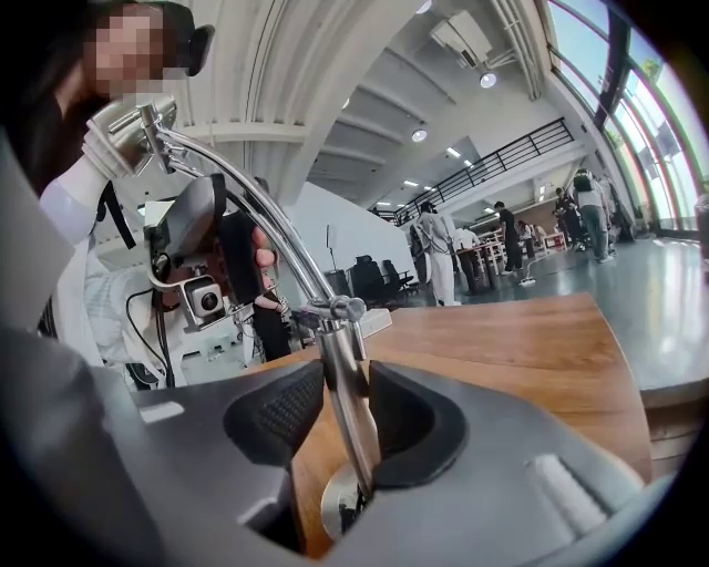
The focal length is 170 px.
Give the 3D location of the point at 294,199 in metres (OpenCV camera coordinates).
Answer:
(-1.014, -1.414, 2.739)

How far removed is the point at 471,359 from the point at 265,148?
2.720 m

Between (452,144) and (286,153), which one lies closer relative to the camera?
(286,153)

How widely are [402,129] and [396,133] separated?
316 millimetres

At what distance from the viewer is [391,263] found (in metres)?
4.891

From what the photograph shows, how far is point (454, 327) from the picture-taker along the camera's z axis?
57.9cm

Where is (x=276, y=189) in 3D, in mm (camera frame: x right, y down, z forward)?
(-1336, -1600, 2650)

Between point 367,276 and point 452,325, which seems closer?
point 452,325

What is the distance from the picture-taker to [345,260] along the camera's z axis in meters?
3.903

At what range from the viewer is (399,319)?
890 millimetres

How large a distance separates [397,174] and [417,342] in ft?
27.256

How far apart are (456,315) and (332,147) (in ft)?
23.022

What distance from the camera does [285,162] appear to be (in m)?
2.092

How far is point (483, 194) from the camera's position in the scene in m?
4.311

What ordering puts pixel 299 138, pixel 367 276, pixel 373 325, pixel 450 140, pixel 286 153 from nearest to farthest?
pixel 373 325 → pixel 299 138 → pixel 286 153 → pixel 367 276 → pixel 450 140

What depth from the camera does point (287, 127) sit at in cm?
143.9

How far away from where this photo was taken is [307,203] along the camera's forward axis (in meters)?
3.477
